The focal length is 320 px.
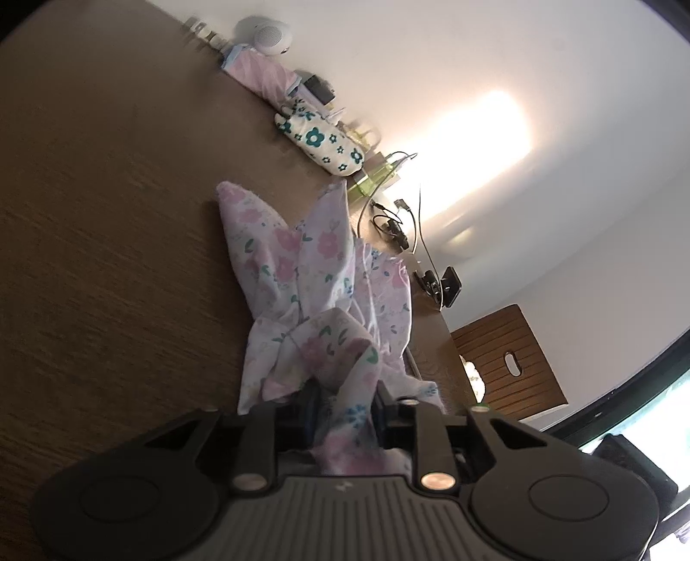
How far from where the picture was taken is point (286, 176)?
13.39 inches

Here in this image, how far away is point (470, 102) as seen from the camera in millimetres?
672

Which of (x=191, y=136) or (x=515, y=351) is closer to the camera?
(x=191, y=136)

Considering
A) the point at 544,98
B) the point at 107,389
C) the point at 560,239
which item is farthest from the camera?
the point at 560,239

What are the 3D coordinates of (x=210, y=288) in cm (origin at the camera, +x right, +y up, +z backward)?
(-7.1, 1.3, -15.7)

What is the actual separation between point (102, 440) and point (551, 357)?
4.142 feet

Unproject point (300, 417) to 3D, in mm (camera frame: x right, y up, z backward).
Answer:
(-15, -32, -96)

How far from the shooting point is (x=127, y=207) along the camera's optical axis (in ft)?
0.429

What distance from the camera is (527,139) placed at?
760 mm

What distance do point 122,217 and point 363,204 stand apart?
1.728 feet

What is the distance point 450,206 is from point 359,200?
1.440 feet

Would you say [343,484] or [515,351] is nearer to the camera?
[343,484]

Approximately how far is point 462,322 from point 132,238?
131.8cm

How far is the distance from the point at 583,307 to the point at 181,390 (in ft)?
4.303

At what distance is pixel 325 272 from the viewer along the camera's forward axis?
0.549 ft

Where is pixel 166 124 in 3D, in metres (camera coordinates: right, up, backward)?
(-0.143, 0.149, -0.194)

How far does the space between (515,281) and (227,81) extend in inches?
48.84

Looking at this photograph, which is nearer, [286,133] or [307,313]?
[307,313]

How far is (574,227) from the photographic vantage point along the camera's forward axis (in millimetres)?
1048

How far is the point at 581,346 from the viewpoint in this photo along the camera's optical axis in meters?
0.962

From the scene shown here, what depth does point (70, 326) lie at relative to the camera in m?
0.084

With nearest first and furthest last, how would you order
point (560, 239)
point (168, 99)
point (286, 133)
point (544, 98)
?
1. point (168, 99)
2. point (286, 133)
3. point (544, 98)
4. point (560, 239)

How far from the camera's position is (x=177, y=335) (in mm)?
126
